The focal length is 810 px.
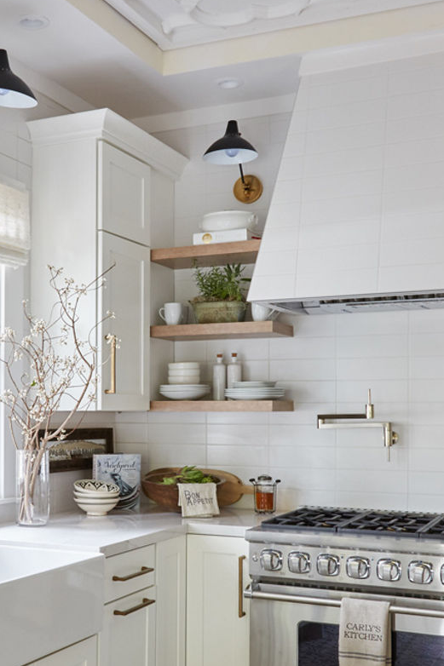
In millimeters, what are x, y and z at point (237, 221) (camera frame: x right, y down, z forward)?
(68, -505, 3702)

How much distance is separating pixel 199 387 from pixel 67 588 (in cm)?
149

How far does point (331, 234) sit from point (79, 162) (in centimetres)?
110

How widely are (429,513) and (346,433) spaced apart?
0.49 meters

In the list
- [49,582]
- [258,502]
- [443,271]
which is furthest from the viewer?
[258,502]

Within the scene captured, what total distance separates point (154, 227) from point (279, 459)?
1.24 meters

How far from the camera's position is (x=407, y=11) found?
10.6 feet

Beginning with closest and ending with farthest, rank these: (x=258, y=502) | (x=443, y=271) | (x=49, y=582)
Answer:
(x=49, y=582) → (x=443, y=271) → (x=258, y=502)

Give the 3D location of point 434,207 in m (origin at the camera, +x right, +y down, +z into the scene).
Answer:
(0.78, -0.46, 3.06)

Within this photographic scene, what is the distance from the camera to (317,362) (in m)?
3.70

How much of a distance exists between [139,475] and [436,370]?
141 cm

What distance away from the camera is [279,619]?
9.92 feet

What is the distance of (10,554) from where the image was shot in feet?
9.03

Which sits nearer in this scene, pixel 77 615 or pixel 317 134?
pixel 77 615

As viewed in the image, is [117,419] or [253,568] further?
[117,419]

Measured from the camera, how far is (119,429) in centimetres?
405

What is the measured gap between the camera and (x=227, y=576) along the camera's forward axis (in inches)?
125

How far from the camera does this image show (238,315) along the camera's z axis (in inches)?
146

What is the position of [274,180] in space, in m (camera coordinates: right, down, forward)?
(0.25, -0.72, 3.91)

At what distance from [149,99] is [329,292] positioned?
143cm

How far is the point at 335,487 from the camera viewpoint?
361 cm

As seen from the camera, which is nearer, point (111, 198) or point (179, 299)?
point (111, 198)

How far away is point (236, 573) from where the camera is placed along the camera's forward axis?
3.17 meters
